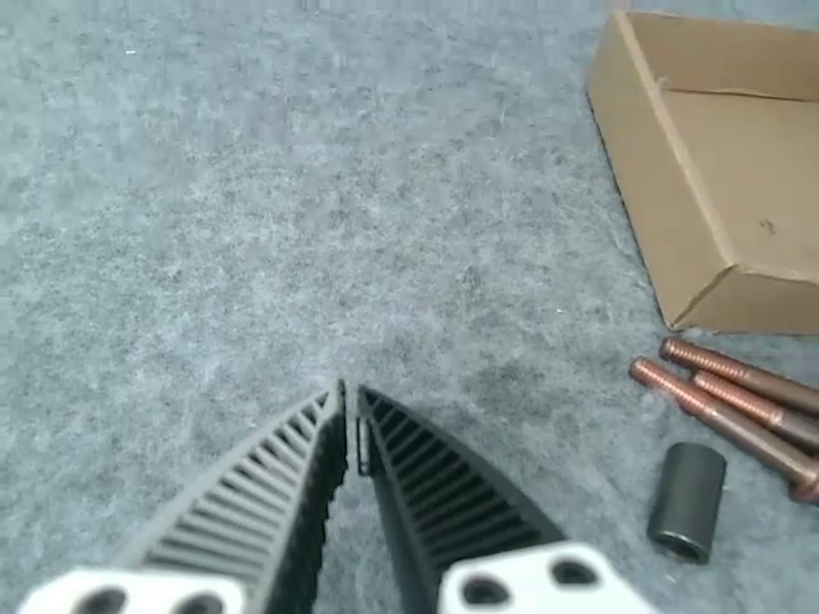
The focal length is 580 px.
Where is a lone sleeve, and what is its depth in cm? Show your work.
Location: (686, 499)
Opposite edges: (676, 552), (698, 444)
Size in the image = √((698 - 676)² + (552 - 444)²) = 110 px
Real size ≈ 3.4 cm
Depth = focal length · real size / size in the image = 580 · 3.4 / 110 = 17.9 cm
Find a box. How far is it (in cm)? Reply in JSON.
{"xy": [666, 179], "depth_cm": 22.6}
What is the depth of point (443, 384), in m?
0.199
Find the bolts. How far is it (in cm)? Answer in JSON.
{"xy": [730, 395], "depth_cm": 20.4}
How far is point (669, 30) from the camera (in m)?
0.289
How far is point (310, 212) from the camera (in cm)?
22.6
